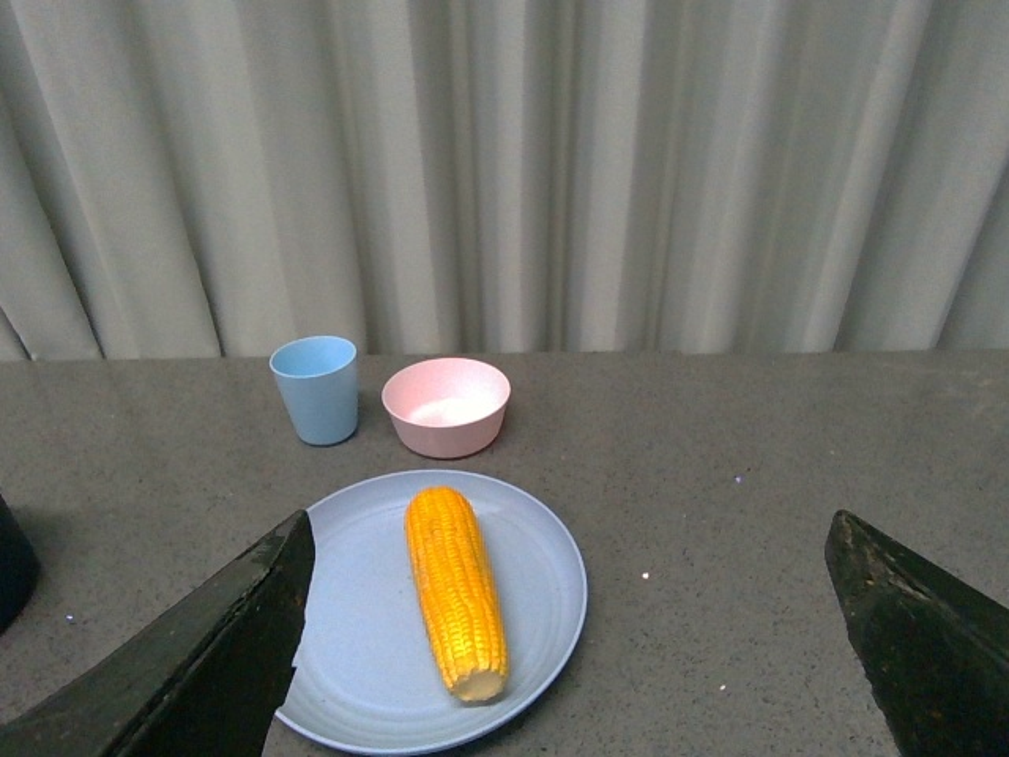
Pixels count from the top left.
To grasp the corn @ (459,592), what opening width is needed? No need to be exact.

About 0.05 m.

Checking: how far is the corn @ (459,592) from my camera right now? No need to be exact.

About 0.37 m.

